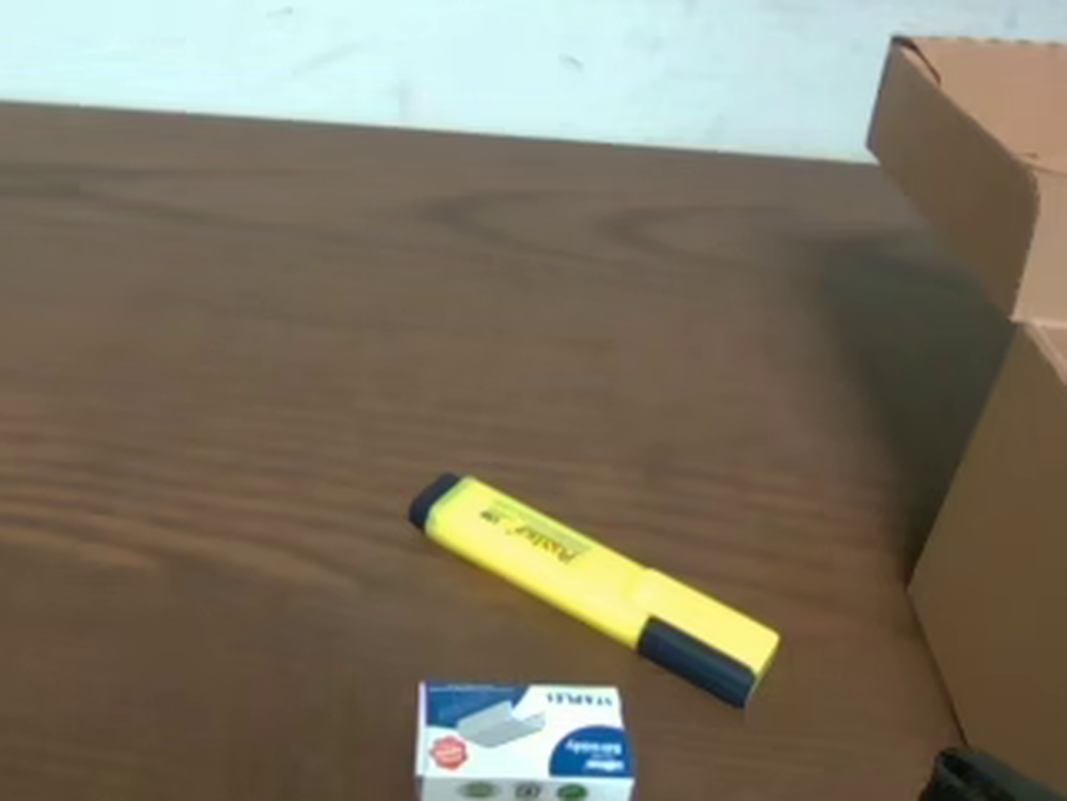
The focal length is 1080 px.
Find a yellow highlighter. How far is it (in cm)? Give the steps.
Position in the image: (683, 626)
Endpoints: (419, 498), (763, 672)
Apparent span = √((763 − 419)² + (672 − 498)²) = 386 px
Real span ≈ 11.4 cm
Depth = focal length × real span ÷ apparent span = 1080 × 11.4 ÷ 386 = 31.9 cm
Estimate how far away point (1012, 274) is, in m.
0.29
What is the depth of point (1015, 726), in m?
0.27
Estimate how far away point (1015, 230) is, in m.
0.29
